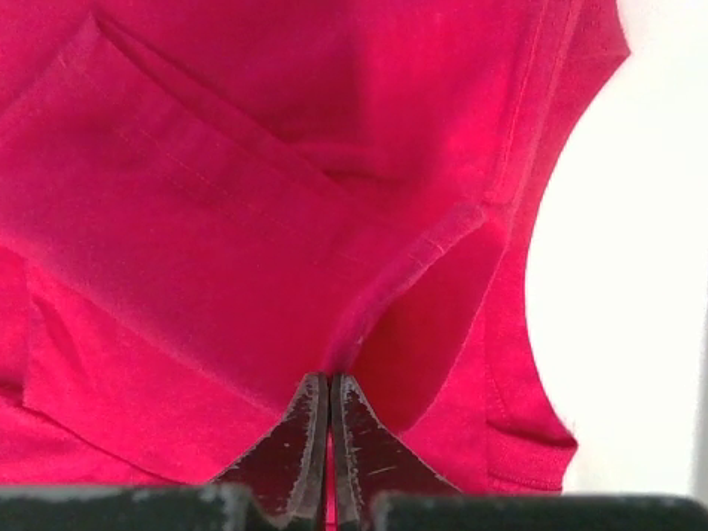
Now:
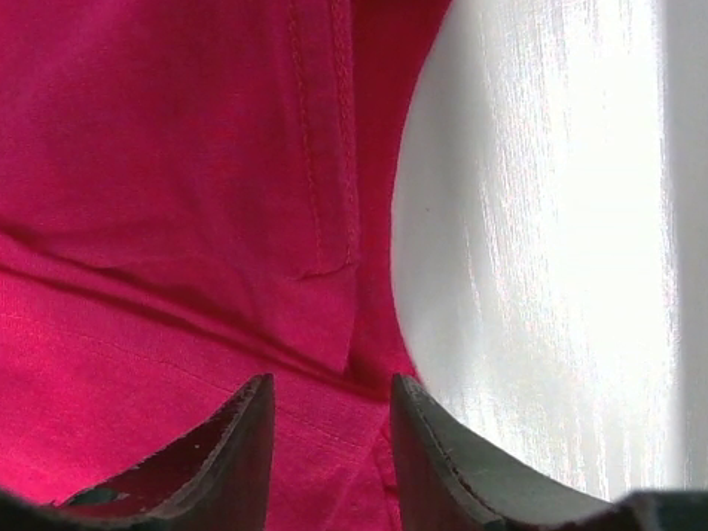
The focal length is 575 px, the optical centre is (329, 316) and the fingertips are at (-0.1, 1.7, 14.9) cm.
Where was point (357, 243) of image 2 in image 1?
[521, 194]
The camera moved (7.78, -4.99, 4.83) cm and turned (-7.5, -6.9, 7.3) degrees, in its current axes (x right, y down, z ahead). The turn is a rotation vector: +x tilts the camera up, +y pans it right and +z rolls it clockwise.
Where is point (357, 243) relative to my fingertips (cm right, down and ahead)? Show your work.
Match in image 1: (521, 194)
Lens distortion: small
With the camera's turn undone = (521, 194) rotated by (7.5, 6.9, -7.3) degrees = (587, 74)
Parallax in x = 587 − 357 = 230 px
Pixels from centre = 587 − 329 = 258 px
Depth = (focal length × move right − pixels from centre × move ahead) ÷ parallax = (575 × 7.78 − 258 × 4.83) ÷ 230 = (4473.5 − 1246.14) ÷ 230 = 3227.36 ÷ 230 = 14.0 cm
Right of the camera = (x − centre x) × depth ÷ focal length = (357 − 329) × 14.0 ÷ 575 = 0.7 cm
Down from the camera = (y − centre y) × depth ÷ focal length = (243 − 316) × 14.0 ÷ 575 = -1.8 cm
From the fingertips = (right, down, depth) − fingertips = (0.7, -1.8, 14.0) − (-0.1, 1.7, 14.9) = (0.8, -3.5, -0.9) cm
Between the fingers? no
